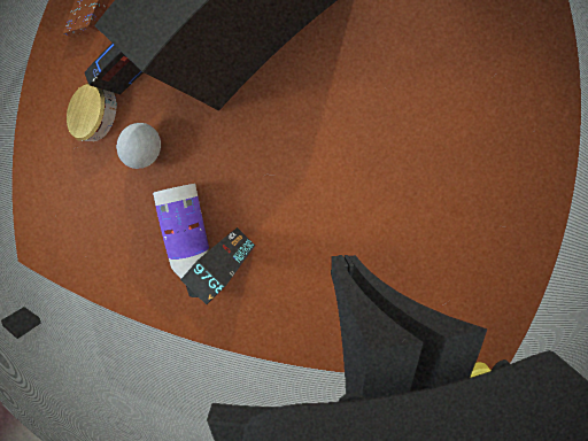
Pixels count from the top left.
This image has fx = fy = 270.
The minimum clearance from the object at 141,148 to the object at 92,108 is 4.9 centimeters.
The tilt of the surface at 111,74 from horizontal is 90 degrees.
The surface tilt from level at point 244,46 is 90 degrees.
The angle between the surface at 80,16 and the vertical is 90 degrees.
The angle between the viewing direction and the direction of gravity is 12 degrees.
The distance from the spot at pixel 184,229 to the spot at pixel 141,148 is 10.5 centimeters.
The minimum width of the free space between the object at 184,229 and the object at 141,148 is 3.5 centimeters.
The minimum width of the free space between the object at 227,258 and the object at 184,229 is 1.2 centimeters.
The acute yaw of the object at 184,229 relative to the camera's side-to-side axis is 80 degrees.
